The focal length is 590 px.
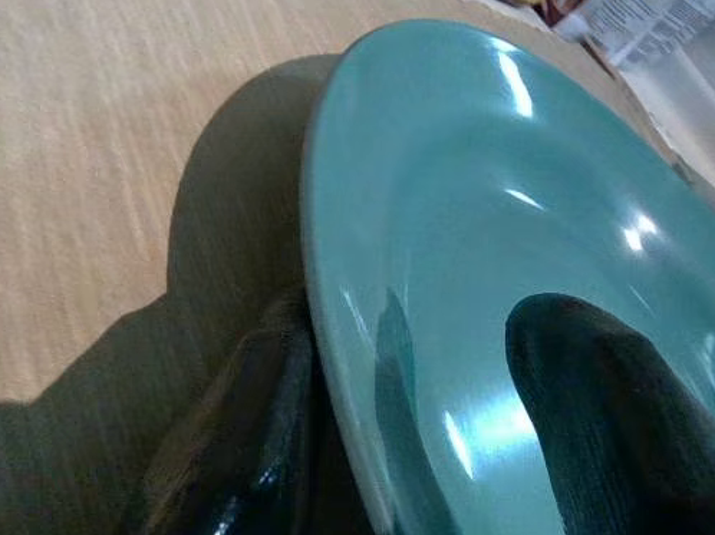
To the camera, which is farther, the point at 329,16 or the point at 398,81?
the point at 329,16

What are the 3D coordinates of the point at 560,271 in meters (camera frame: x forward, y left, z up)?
(0.188, -0.066, -0.001)

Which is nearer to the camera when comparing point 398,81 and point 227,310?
point 227,310

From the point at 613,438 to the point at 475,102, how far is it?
132 millimetres

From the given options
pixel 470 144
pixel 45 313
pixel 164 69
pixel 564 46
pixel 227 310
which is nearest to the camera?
pixel 45 313

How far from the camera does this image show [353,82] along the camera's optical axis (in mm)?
128

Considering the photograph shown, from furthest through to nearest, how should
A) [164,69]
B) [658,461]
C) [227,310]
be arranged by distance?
[164,69] → [227,310] → [658,461]

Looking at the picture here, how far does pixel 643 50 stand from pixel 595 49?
6.7cm

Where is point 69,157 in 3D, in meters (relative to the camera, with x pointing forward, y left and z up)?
(0.112, 0.054, 0.021)

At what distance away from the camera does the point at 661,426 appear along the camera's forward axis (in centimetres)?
6.3

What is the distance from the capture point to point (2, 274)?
0.310 ft

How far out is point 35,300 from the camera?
0.095 meters

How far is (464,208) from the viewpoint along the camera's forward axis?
6.69 inches

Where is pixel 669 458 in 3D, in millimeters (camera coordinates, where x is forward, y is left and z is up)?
(61, -33, -20)

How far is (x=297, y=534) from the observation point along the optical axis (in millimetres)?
67

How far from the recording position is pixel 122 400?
95 millimetres

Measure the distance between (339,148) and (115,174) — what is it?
0.044 meters

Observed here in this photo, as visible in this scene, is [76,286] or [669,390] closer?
[669,390]

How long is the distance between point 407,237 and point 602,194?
11.2 cm

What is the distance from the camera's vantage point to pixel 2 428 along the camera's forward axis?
84mm

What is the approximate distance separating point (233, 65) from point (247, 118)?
0.060 feet

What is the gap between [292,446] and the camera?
66 mm

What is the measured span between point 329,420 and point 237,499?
25 millimetres
